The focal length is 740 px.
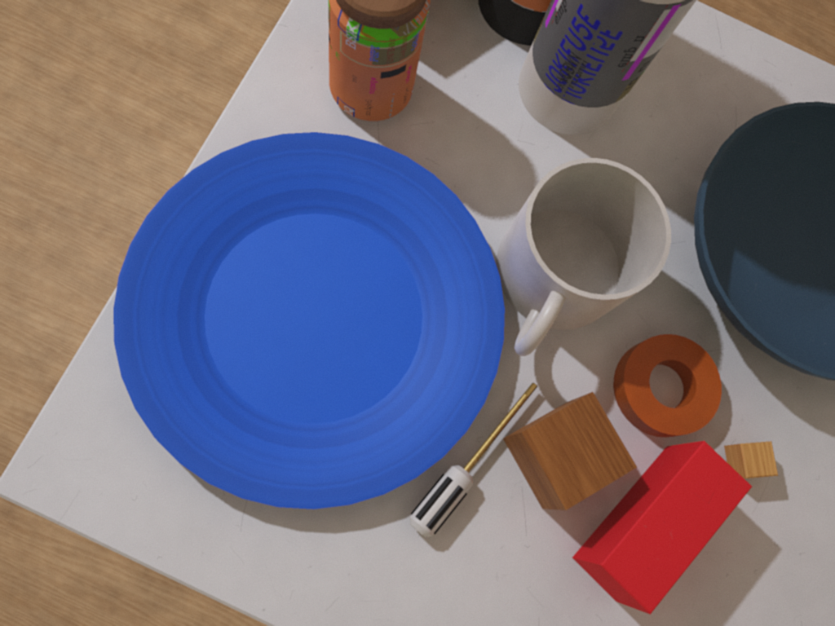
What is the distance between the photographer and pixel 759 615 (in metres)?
0.475

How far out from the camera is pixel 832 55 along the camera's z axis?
1665 millimetres

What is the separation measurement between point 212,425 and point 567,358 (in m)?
0.235

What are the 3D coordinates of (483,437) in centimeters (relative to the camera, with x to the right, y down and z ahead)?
(4.3, 8.1, 48.3)

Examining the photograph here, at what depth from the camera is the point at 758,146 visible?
1.733ft

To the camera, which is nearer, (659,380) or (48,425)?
(48,425)

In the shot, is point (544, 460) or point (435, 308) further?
point (435, 308)

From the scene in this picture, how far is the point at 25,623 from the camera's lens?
1.219 metres

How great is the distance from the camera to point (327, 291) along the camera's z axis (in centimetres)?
49.1

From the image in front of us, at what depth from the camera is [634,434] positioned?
495mm

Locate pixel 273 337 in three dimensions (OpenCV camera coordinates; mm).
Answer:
(-93, 16, 480)

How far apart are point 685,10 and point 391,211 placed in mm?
214

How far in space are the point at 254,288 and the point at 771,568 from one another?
1.257ft

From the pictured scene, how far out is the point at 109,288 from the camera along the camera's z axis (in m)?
1.365

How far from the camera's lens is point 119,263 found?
1.377 metres

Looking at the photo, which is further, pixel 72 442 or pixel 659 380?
pixel 659 380

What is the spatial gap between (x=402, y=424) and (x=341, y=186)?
0.165 m
